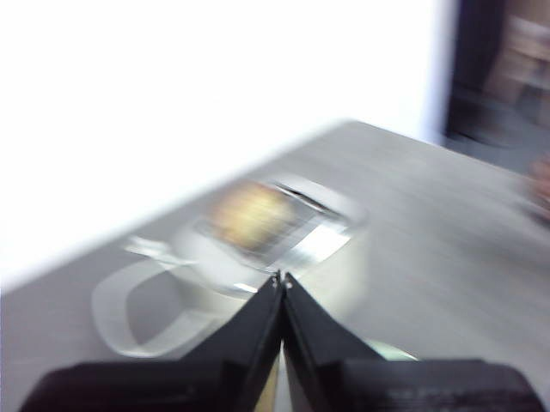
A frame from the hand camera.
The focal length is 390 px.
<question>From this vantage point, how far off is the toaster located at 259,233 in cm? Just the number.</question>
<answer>55.0</answer>
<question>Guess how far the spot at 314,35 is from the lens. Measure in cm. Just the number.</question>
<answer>106.7</answer>
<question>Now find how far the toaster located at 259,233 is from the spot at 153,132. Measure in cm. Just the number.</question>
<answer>42.0</answer>
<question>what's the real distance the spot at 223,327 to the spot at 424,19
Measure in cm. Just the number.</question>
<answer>163.3</answer>
